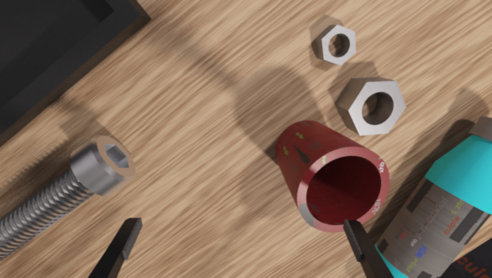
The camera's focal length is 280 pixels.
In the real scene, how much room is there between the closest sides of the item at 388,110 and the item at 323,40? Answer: 0.6 inches
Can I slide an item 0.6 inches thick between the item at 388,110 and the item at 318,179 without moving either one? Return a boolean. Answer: False
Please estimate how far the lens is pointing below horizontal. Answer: 68 degrees
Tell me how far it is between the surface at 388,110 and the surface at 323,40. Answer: 2.4 inches
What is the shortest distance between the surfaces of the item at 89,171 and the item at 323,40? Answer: 4.9 inches
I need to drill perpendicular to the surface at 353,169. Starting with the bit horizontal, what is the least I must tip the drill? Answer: 3 degrees
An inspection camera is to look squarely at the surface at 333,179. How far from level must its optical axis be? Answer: 4 degrees
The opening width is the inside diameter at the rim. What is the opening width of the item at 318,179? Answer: 1.5 inches
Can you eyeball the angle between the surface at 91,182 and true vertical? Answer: 88 degrees
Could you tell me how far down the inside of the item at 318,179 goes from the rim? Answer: 2.1 inches
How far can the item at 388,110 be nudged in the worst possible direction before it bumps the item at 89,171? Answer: 5.0 inches
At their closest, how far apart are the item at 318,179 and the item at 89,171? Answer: 3.3 inches
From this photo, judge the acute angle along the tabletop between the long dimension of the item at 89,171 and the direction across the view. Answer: 34 degrees
